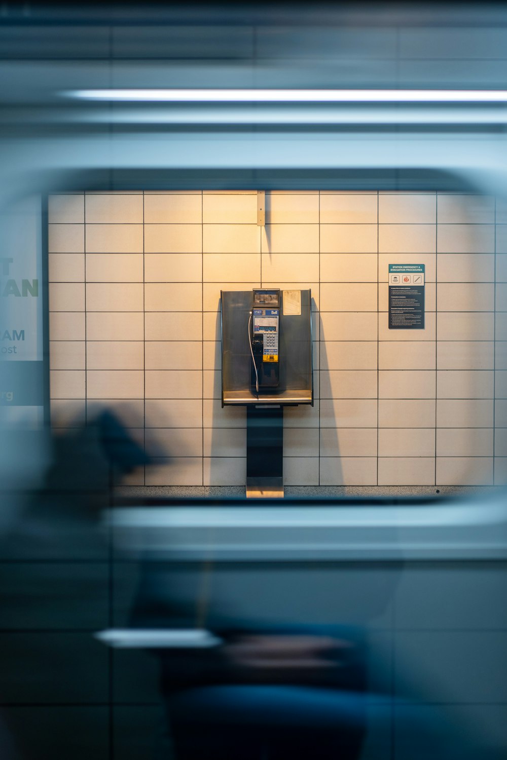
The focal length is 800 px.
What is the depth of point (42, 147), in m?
4.082
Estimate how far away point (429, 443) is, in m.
4.209
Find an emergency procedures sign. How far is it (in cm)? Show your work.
Position in the image: (406, 296)
Edge pixels: (406, 264), (406, 329)
Size in the image = 329 - 264 = 65 px
Real size ≈ 34.0 cm
Distance from the camera = focal length * real size / size in the image = 800 * 34.0 / 65 = 418.5 cm
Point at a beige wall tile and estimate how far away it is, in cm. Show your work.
Position in the image: (173, 267)
Edge pixels: (144, 267), (202, 267)
Size in the image = 202 - 144 = 58 px
Real size ≈ 29.6 cm
Distance from the camera = focal length * real size / size in the image = 800 * 29.6 / 58 = 408.3 cm
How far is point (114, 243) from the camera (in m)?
4.093
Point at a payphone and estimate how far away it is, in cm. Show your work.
Position in the image: (266, 372)
Edge pixels: (265, 495), (266, 288)
Size in the image = sqrt((266 - 265)^2 + (495 - 288)^2) = 207 px
Real size ≈ 113.6 cm
Distance from the camera = focal length * real size / size in the image = 800 * 113.6 / 207 = 439.0 cm
